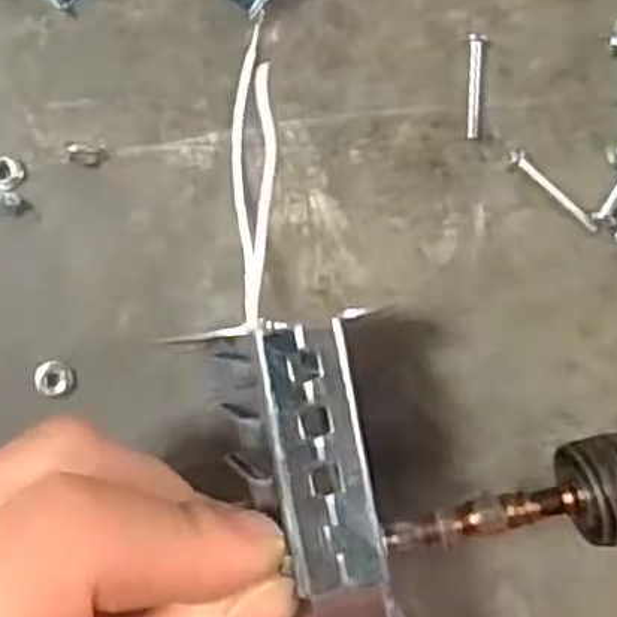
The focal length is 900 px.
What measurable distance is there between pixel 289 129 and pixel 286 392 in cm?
8.7

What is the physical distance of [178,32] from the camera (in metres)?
0.227

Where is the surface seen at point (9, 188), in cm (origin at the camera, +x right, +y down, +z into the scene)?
(-7.4, -2.9, 21.7)

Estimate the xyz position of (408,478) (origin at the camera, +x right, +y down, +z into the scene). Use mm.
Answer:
(22, 39, 232)

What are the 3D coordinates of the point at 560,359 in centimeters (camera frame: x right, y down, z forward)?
(6.0, 1.1, 24.1)

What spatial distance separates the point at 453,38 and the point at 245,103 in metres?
0.057

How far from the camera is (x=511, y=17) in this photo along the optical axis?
240 mm

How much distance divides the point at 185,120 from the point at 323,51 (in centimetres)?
4.1

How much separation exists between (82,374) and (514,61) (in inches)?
5.38

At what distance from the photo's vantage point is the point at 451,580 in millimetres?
236

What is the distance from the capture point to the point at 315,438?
0.557 ft

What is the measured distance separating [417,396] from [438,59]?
86 mm

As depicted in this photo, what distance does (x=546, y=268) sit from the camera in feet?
0.790

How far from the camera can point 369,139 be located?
0.234 meters

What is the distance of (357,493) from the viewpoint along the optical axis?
171mm

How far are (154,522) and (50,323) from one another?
0.087m

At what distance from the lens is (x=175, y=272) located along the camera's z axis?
0.744 ft

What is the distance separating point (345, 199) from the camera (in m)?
0.233
